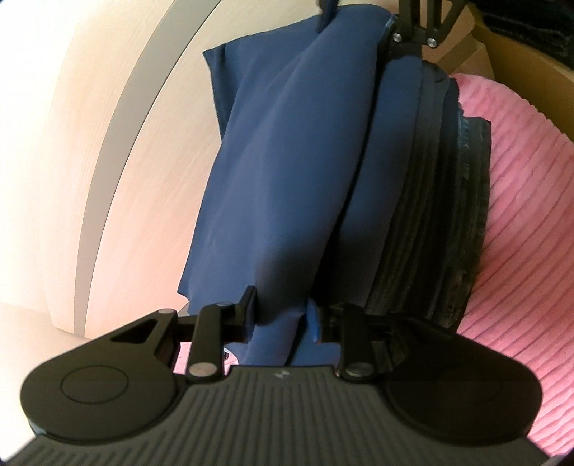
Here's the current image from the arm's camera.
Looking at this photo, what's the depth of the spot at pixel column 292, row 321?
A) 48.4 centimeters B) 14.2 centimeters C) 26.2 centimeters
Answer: B
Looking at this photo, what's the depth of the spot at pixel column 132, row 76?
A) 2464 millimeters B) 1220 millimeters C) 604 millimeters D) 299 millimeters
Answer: D
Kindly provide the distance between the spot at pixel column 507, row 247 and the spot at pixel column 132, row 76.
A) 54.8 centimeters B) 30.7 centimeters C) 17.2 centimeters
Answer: A
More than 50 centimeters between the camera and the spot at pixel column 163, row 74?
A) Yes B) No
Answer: B
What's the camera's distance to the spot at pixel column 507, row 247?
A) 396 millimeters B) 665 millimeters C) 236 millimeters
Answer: C
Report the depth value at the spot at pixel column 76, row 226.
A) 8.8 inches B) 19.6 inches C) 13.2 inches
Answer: B
